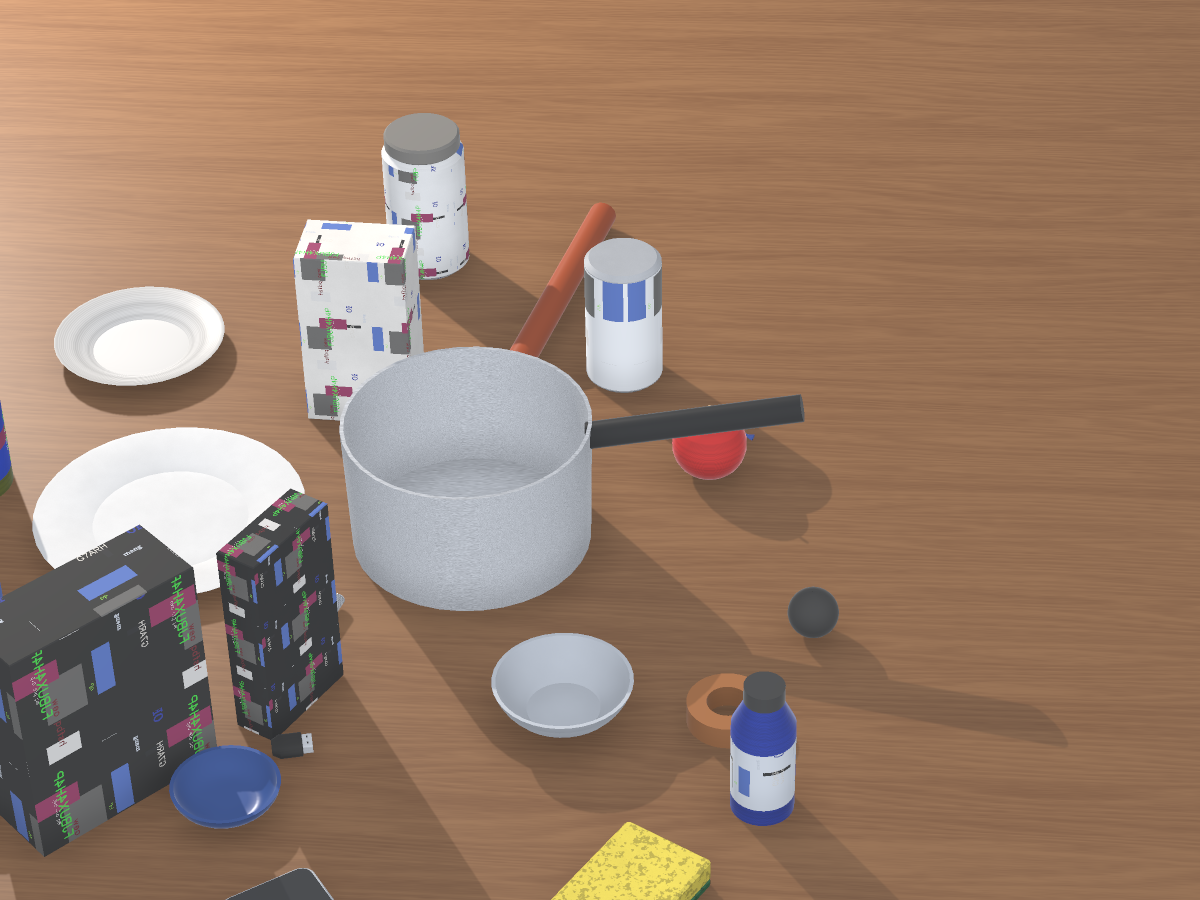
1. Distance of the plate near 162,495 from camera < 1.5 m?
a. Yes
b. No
b
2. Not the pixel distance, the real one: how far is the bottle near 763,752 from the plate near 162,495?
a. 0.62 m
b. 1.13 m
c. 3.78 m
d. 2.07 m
a
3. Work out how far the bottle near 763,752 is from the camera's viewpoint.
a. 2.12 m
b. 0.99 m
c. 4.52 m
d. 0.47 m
a
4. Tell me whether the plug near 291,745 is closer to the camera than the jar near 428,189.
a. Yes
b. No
a
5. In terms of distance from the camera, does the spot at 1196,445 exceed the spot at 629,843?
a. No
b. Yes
b
